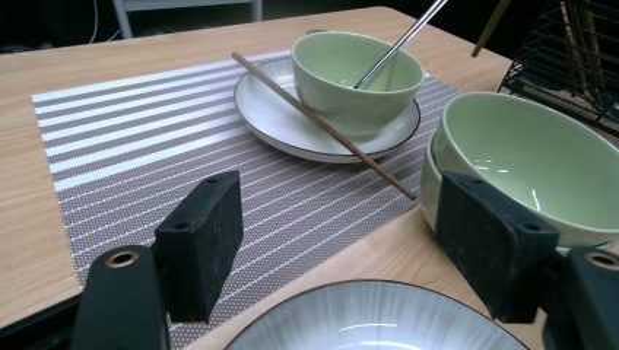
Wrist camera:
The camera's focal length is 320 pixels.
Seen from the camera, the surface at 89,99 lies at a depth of 12.5 inches.
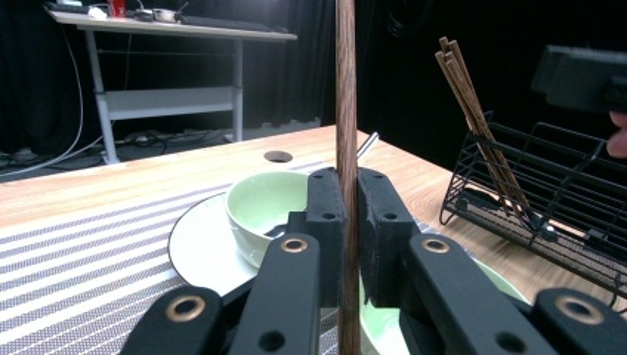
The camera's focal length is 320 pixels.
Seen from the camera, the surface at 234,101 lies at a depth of 79.7 inches.
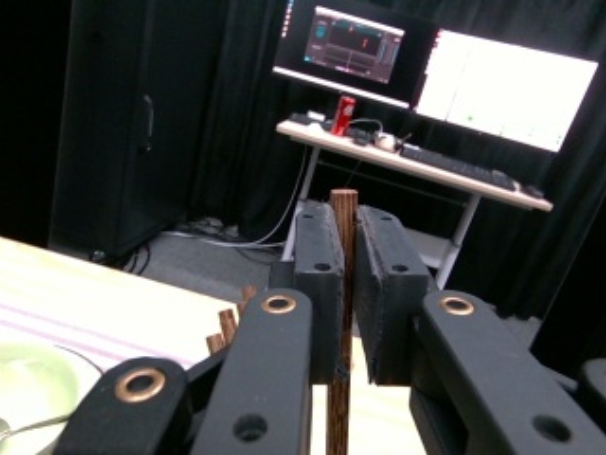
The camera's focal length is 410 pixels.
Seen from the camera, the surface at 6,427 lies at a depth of 12.1 inches.
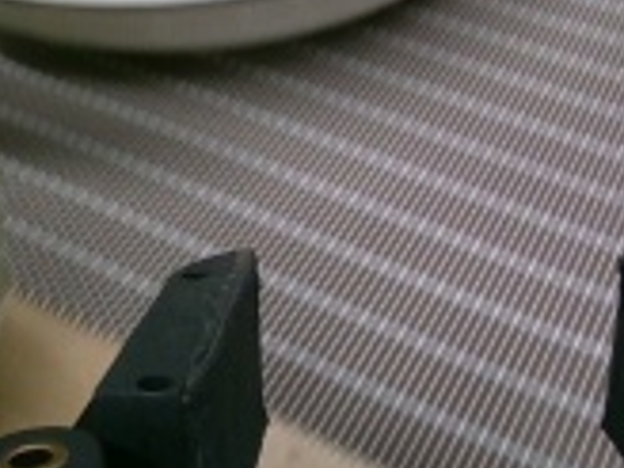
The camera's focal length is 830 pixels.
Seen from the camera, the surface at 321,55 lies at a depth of 8.1 inches.
